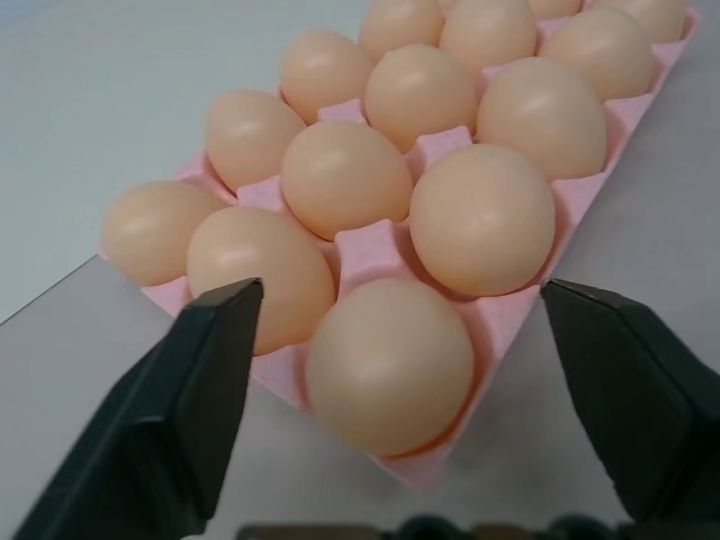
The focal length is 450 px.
Depth to the corner egg, please. (Unit: cm) Return JSON.
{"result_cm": 9.2}

Would the corner egg make it through a 8 centimetres-wide passage? Return JSON.
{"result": true}

